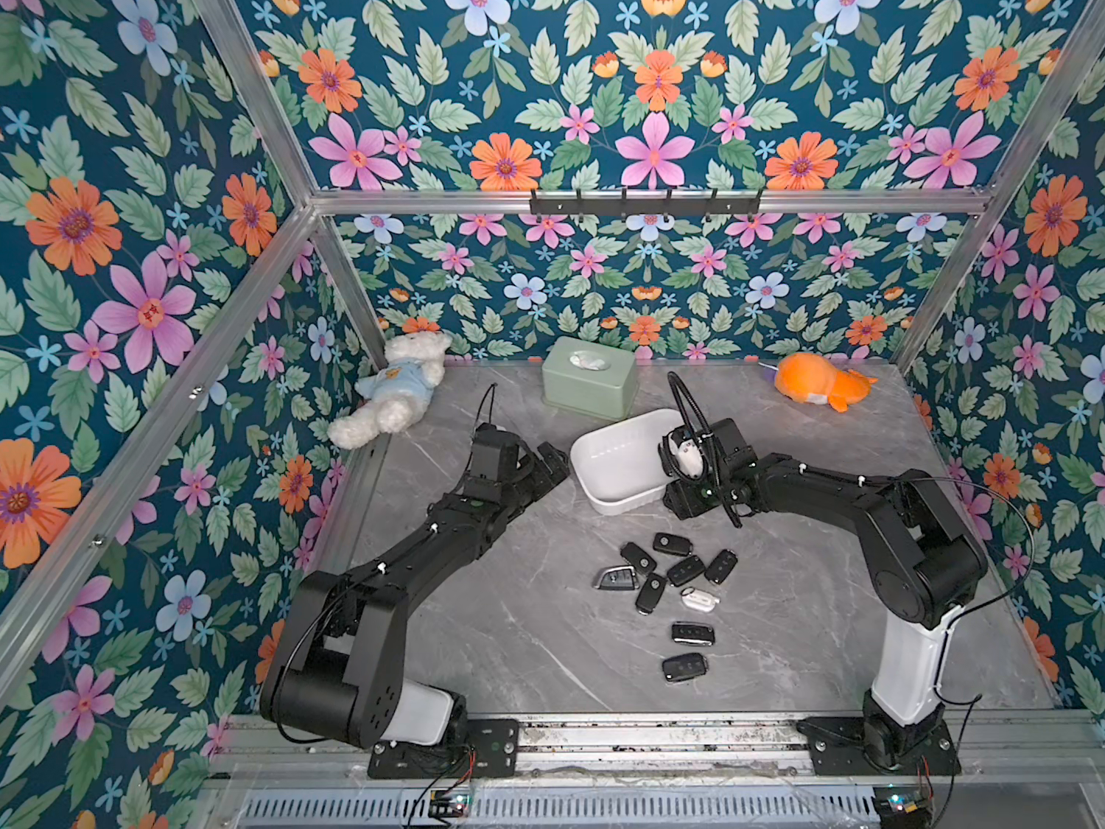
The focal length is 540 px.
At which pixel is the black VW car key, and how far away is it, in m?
(650, 594), 0.890 m
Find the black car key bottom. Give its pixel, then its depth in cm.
(681, 667), 80.9 cm
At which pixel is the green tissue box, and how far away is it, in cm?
(581, 377), 107.8 cm
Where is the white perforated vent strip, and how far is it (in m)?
(334, 809), 0.712 m
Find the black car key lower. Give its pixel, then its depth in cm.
(695, 634), 83.6 cm
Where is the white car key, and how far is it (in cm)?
(695, 597), 87.6 cm
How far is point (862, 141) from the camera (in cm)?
88.3
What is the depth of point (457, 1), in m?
0.730
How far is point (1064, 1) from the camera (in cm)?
74.2
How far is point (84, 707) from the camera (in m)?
0.576
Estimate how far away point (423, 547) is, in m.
0.557
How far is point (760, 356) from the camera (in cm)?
125.0
